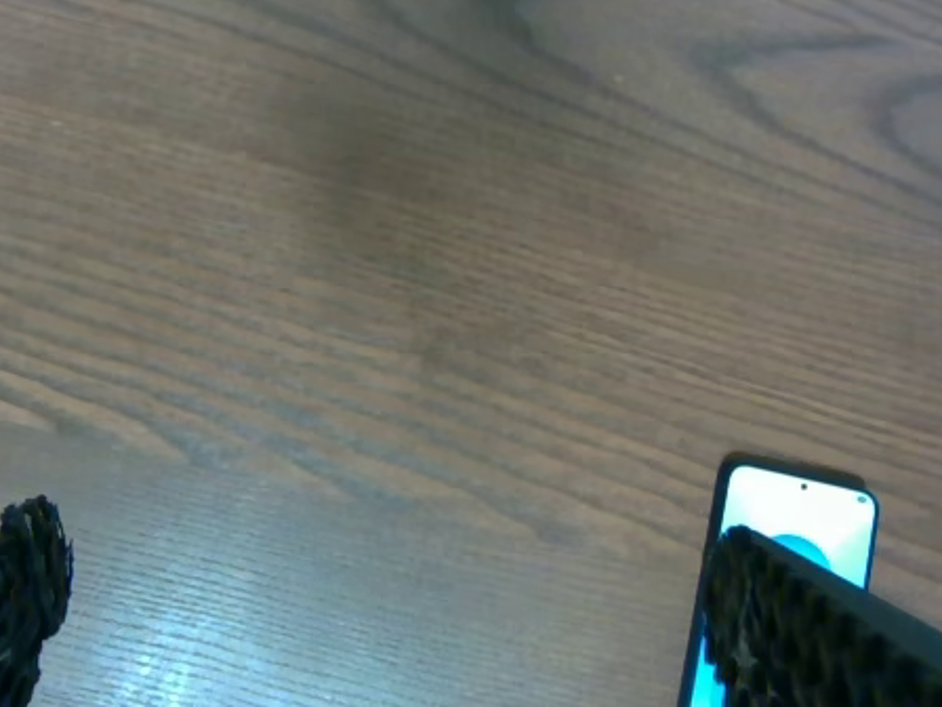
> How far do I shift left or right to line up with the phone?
7.7 in right
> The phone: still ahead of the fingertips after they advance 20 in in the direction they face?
No
